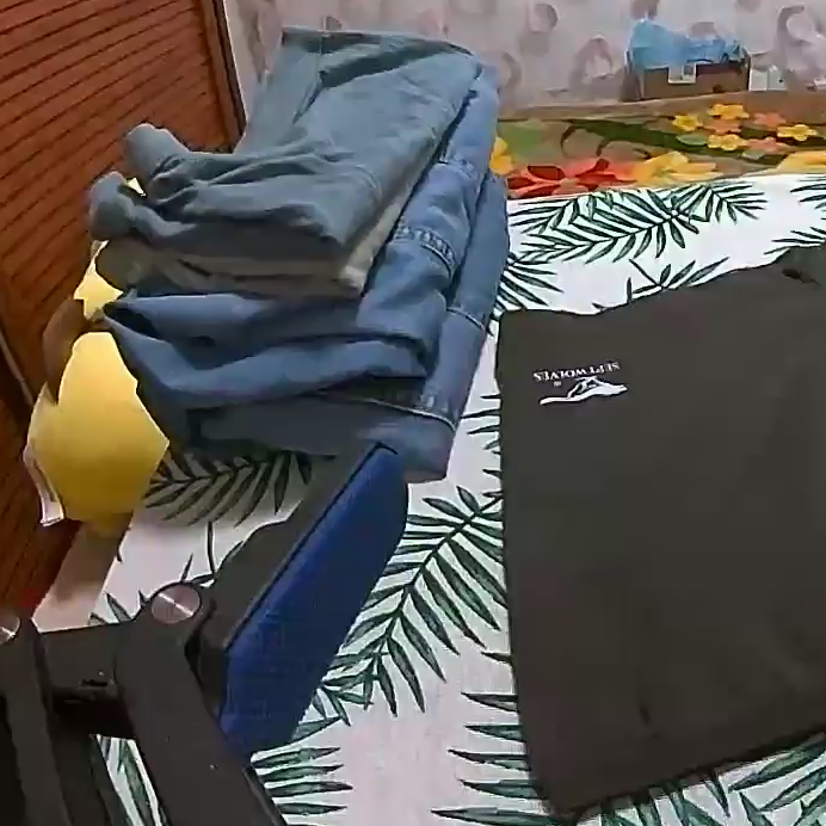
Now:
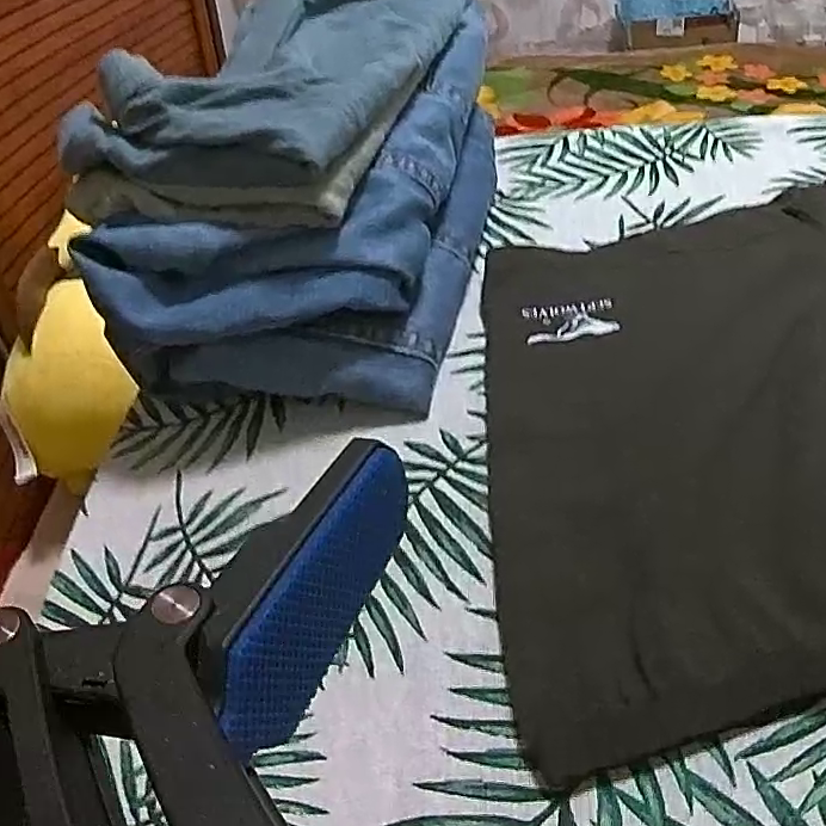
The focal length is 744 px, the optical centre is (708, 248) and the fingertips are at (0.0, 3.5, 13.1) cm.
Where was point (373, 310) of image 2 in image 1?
[393, 376]
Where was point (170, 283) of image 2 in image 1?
[200, 349]
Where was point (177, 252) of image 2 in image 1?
[208, 321]
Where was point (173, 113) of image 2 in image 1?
[199, 187]
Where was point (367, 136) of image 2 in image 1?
[384, 210]
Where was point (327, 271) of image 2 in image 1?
[349, 339]
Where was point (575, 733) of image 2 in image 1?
[582, 766]
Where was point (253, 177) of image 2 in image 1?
[277, 250]
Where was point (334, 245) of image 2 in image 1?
[355, 315]
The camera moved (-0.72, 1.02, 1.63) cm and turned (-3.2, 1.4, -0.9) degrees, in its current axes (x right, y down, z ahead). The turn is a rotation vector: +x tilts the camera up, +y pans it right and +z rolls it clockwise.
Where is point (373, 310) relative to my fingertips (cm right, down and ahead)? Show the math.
In image 1: (393, 376)
Lens distortion: too large to triangulate
Estimated depth ≈ 26.3 cm
Right of the camera ≈ -12.8 cm
Down from the camera ≈ 2.4 cm
Offset = (right, down, depth) - fingertips = (-12.8, 2.4, 26.3) - (0.0, 3.5, 13.1) = (-12.8, -1.1, 13.2) cm
Between the fingers? no
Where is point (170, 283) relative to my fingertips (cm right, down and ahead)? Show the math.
In image 1: (200, 349)
Lens distortion: too large to triangulate
Estimated depth ≈ 22.7 cm
Right of the camera ≈ -20.4 cm
Down from the camera ≈ 1.3 cm
Offset = (right, down, depth) - fingertips = (-20.4, 1.3, 22.7) - (0.0, 3.5, 13.1) = (-20.4, -2.2, 9.6) cm
Between the fingers? no
